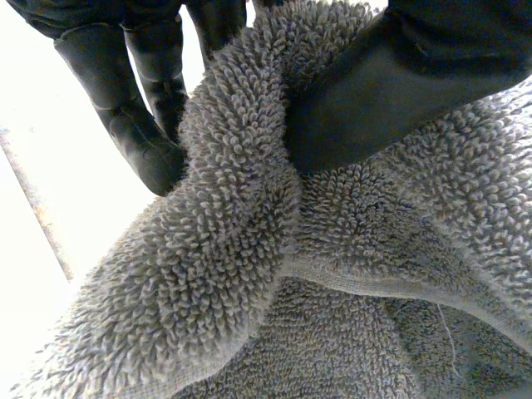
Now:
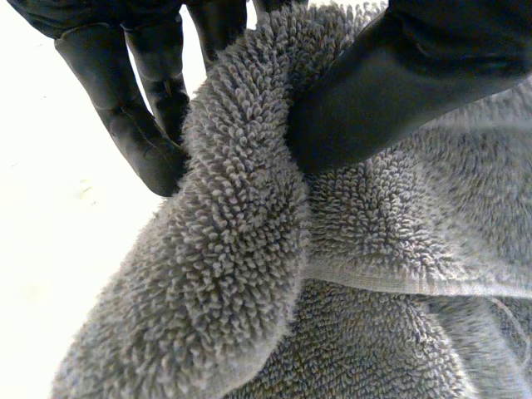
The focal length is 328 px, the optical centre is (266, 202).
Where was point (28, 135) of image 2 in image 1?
out of view
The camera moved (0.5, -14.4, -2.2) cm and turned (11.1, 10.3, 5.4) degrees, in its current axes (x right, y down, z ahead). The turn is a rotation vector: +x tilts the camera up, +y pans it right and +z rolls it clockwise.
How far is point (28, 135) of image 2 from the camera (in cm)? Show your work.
In image 1: out of view, so can't triangulate
Estimated depth ≈ 57.2 cm
